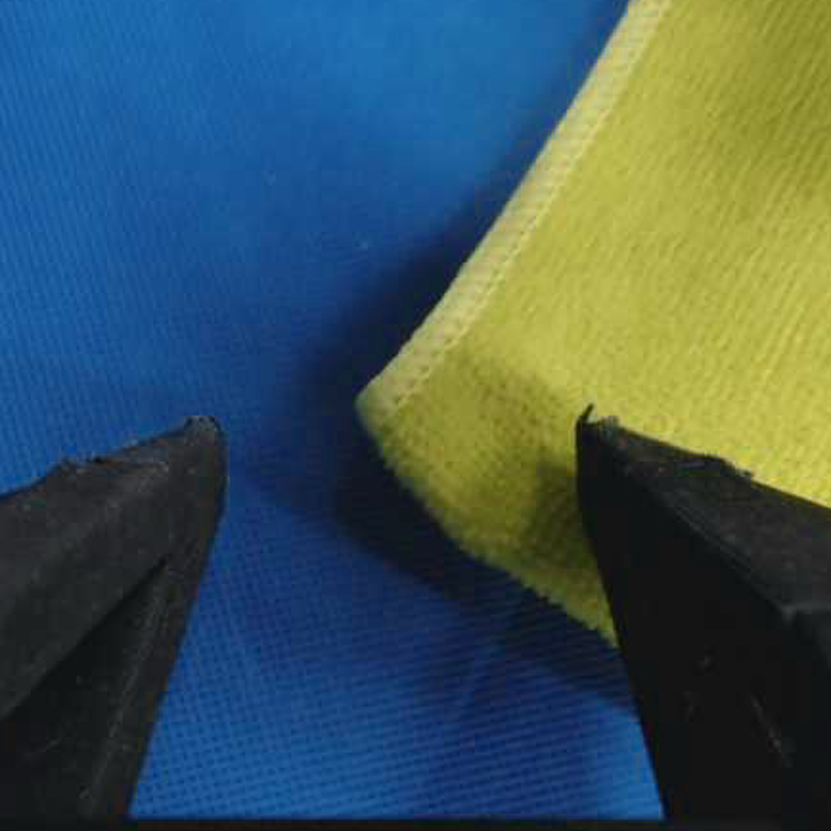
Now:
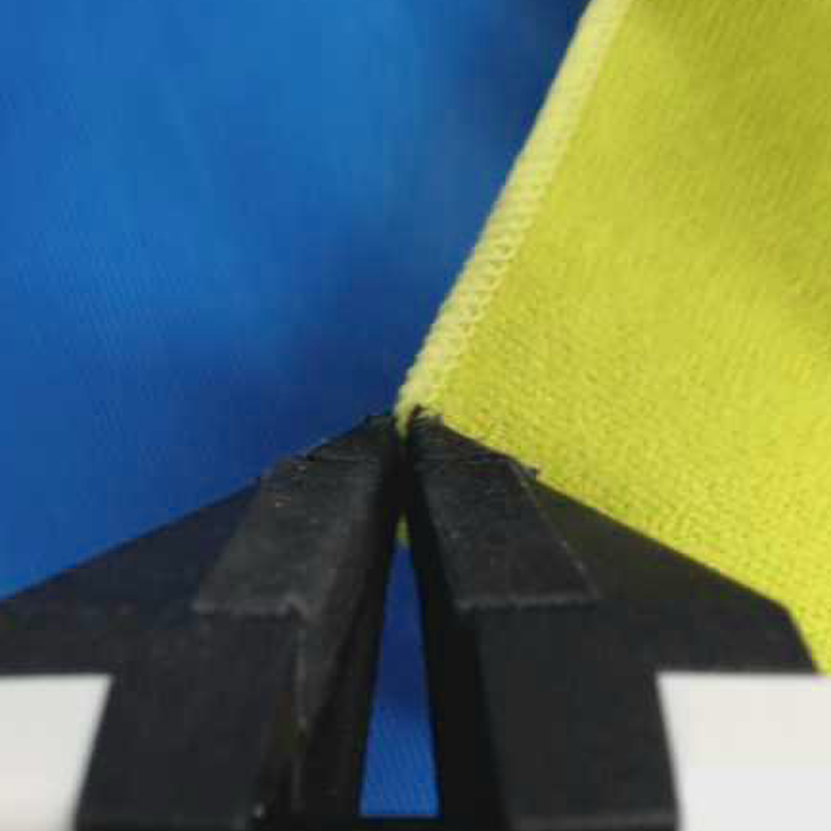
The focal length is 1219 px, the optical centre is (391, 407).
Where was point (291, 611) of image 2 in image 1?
on the gripper
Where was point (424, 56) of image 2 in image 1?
out of view
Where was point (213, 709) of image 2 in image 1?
on the gripper
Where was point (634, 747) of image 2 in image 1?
on the gripper
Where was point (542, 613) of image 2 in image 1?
on the gripper
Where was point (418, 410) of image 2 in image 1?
moved
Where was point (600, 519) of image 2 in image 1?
on the gripper
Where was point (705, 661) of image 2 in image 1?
on the gripper
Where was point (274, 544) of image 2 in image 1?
on the gripper
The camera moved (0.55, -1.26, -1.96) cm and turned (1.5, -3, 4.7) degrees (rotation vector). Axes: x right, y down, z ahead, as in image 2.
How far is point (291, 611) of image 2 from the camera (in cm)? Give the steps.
Match in image 1: it moves with the camera, so can't triangulate
Depth by eye ≈ 8.8 cm
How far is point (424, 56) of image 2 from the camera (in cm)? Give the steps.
Match in image 1: out of view, so can't triangulate
Depth by eye ≈ 22.9 cm
